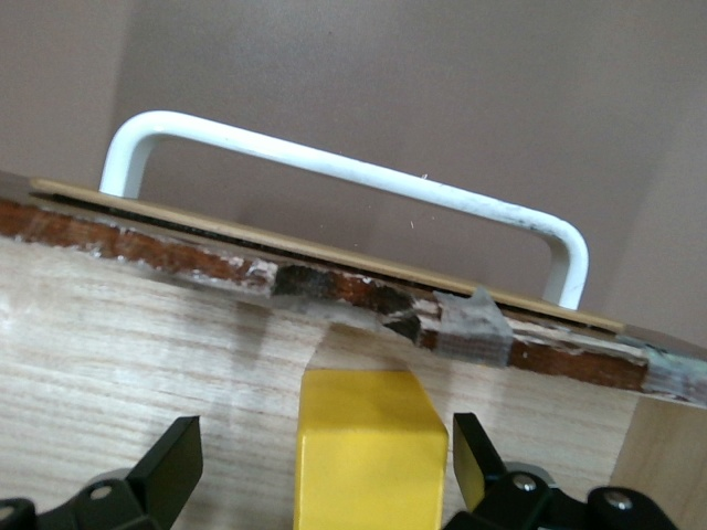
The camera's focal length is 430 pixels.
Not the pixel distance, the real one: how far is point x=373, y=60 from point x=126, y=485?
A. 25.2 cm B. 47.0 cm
A
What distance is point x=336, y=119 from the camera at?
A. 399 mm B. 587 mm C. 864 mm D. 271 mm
D
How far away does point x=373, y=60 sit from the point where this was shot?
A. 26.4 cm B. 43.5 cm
A
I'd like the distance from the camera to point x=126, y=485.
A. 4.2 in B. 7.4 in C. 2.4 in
A
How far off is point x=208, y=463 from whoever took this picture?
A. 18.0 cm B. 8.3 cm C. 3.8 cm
A
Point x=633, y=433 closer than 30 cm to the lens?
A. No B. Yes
B
